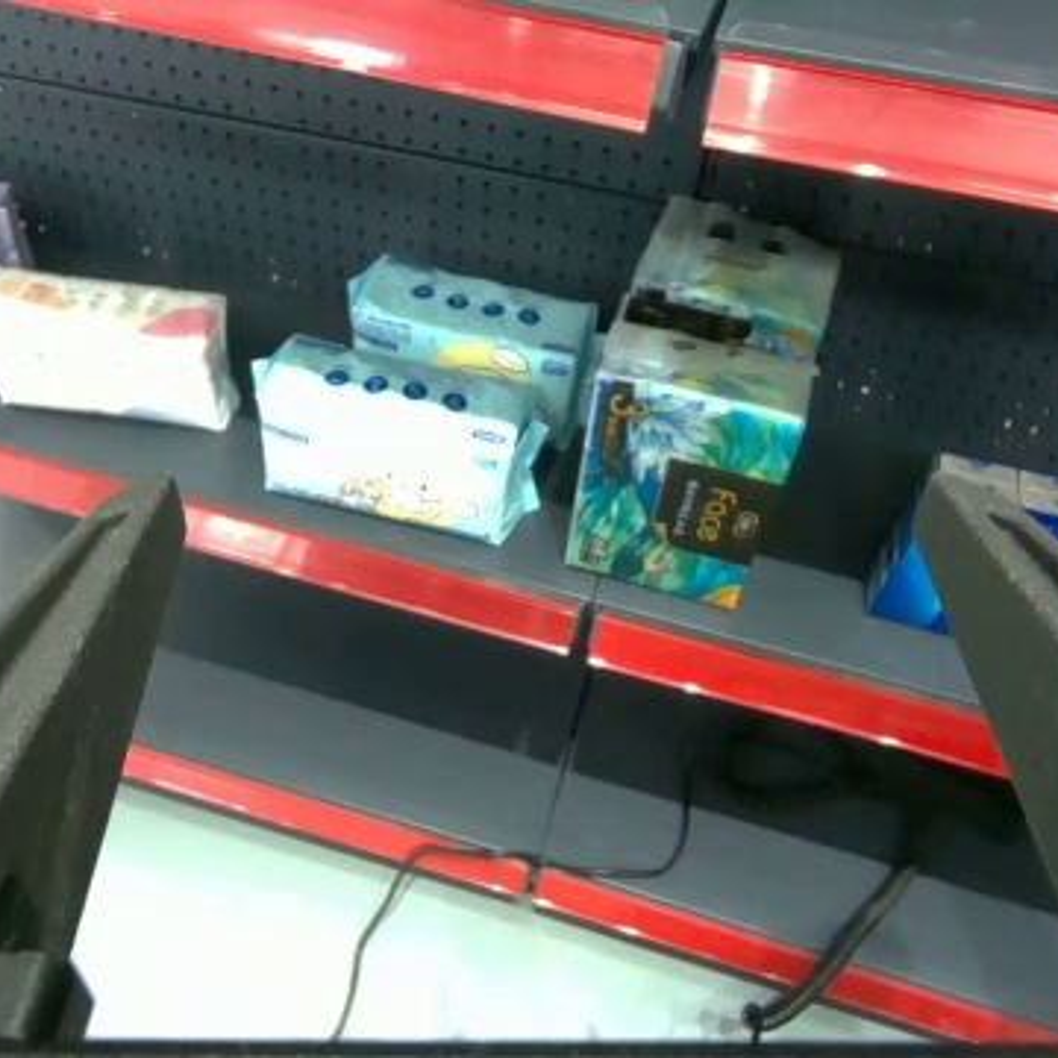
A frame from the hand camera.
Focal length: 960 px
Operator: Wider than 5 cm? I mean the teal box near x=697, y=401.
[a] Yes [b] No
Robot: [a]
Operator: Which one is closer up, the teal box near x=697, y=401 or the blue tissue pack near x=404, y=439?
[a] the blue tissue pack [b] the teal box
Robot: [b]
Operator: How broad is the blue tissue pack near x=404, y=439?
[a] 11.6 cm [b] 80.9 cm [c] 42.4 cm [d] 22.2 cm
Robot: [a]
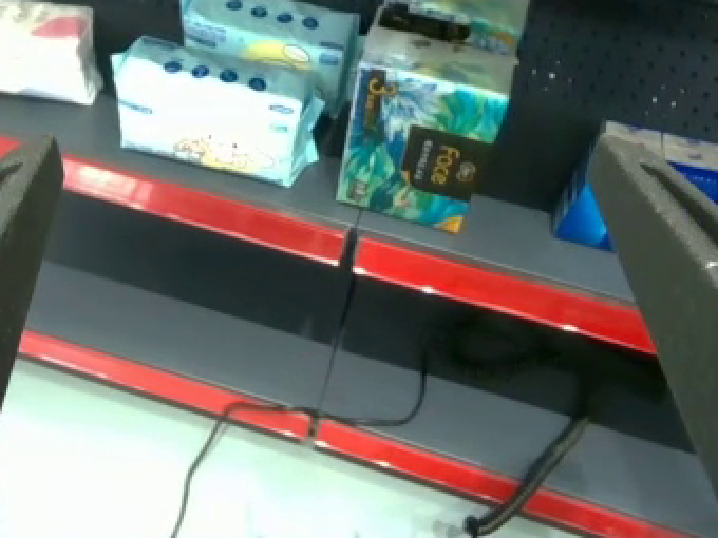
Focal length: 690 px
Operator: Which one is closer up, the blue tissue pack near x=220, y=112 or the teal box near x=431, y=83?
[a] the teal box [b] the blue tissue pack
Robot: [a]
